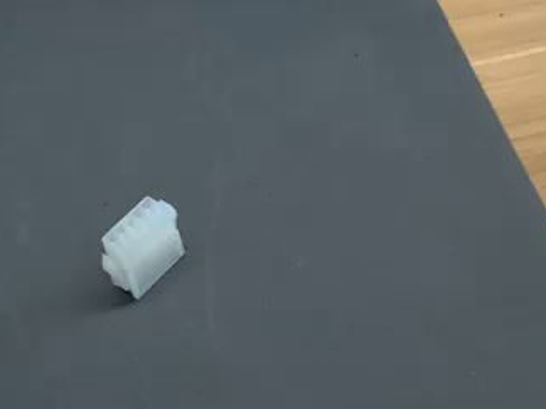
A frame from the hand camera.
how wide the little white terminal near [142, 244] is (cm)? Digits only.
3

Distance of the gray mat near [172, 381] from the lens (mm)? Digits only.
318

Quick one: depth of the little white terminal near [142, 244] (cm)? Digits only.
33

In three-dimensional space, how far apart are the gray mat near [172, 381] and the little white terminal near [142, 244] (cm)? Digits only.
4

